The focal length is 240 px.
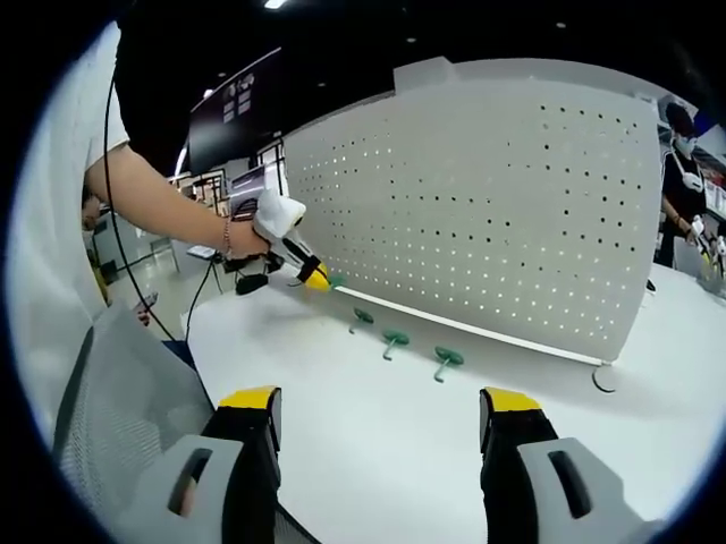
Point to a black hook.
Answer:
(606,390)

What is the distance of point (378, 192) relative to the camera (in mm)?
382

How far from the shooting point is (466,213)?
30.3 centimetres

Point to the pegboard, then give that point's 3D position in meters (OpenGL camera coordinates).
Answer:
(488,227), at (0.149, 0.068, -0.290)

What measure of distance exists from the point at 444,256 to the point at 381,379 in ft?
0.65

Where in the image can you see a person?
(684, 170)

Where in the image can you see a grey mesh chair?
(115,419)

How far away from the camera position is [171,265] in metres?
3.65

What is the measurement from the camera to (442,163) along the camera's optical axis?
29.5cm

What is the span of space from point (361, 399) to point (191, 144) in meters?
1.21

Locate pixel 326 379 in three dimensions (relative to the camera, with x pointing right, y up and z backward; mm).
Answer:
(-67, -134, -296)

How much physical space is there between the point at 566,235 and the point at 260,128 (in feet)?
2.73

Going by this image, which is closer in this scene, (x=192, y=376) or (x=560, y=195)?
(x=560, y=195)

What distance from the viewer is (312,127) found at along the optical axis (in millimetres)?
421

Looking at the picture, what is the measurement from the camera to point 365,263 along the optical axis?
1.522ft

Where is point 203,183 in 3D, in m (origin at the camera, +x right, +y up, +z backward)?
(-3.734, 2.070, -3.894)

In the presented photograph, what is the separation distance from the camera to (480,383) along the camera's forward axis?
0.26 meters

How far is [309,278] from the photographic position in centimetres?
40.7

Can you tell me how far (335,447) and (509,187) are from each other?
35.9 centimetres

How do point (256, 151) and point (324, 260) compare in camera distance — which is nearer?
point (324, 260)

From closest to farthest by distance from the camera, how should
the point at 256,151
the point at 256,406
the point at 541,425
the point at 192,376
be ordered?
the point at 541,425 < the point at 256,406 < the point at 192,376 < the point at 256,151
